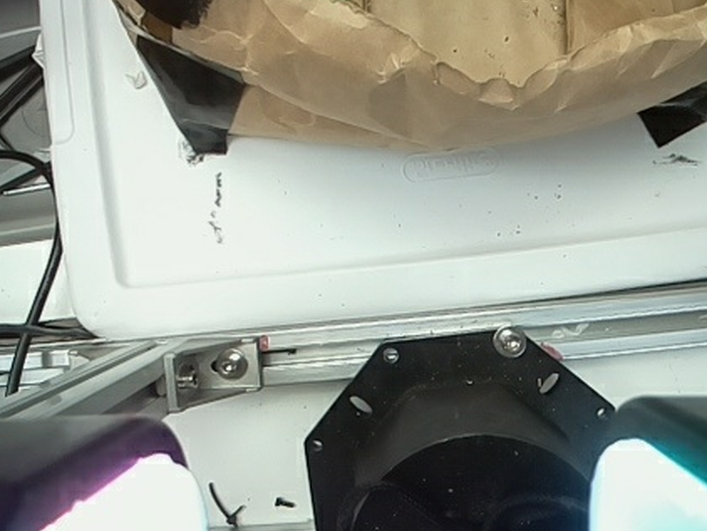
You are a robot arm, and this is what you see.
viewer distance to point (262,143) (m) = 0.30
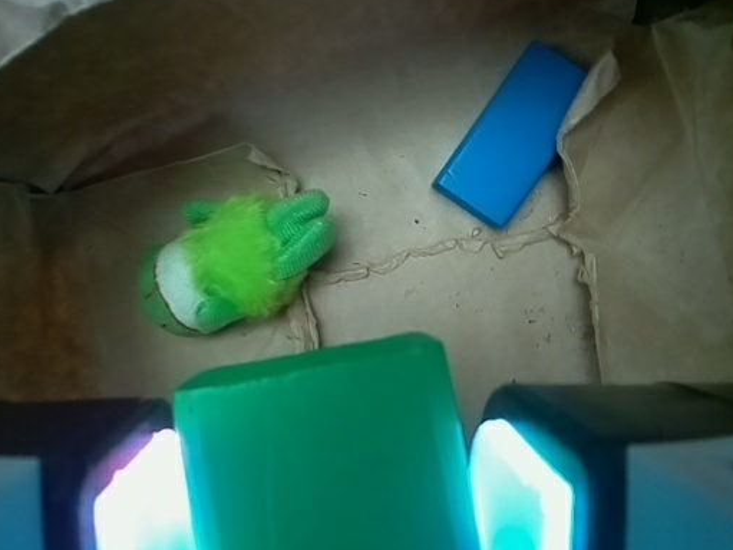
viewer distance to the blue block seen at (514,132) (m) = 0.19
